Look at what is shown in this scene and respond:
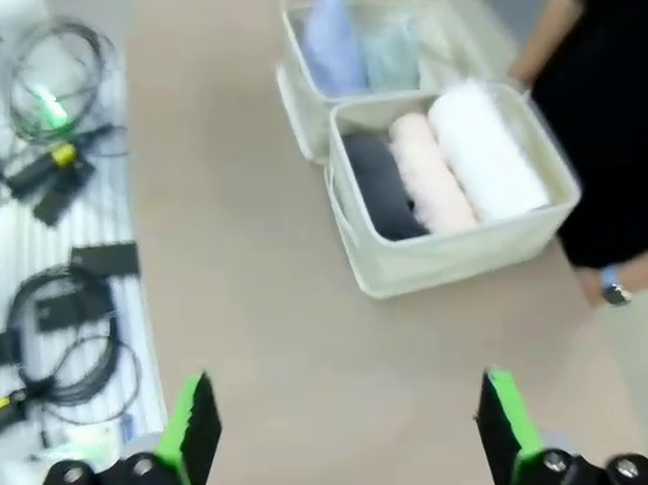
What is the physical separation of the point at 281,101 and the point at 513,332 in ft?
1.68

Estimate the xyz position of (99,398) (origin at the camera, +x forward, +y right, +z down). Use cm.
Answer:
(68.7, -35.5, 24.4)

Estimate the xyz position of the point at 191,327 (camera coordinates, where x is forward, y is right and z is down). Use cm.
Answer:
(60.3, -17.1, 10.8)

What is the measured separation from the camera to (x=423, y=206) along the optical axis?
619 millimetres

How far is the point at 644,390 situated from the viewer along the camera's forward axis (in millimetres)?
1448

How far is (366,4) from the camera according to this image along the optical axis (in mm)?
734

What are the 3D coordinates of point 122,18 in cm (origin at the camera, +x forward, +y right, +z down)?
(219.3, -105.5, -115.3)

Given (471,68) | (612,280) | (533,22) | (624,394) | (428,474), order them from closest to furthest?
(428,474), (624,394), (612,280), (471,68), (533,22)

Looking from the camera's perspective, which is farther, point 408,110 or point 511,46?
point 511,46

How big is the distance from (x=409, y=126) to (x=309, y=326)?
305 mm

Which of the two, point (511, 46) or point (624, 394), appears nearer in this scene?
point (624, 394)

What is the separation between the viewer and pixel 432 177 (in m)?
0.62

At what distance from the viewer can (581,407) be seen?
0.57m

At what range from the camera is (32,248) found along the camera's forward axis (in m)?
0.80

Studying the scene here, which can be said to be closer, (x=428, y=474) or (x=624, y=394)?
(x=428, y=474)

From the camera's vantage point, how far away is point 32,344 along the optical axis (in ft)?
2.34

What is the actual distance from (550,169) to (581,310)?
8.32 inches

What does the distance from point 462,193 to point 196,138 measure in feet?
1.36

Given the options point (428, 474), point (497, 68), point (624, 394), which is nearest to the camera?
point (428, 474)

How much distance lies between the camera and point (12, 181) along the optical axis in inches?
32.22

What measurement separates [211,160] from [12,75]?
0.45 meters

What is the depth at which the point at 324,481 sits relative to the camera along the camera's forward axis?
522mm

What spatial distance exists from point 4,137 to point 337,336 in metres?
0.86
